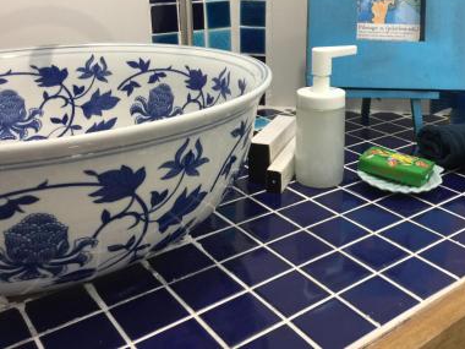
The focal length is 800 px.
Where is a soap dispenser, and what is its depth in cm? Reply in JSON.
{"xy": [321, 123], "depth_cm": 107.4}
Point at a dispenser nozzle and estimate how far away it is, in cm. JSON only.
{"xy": [326, 63], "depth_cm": 106.9}
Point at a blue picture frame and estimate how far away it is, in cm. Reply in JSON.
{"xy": [439, 4], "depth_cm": 124.3}
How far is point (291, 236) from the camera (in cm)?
98.5
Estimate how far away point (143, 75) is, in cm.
110.3
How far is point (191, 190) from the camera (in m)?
0.841
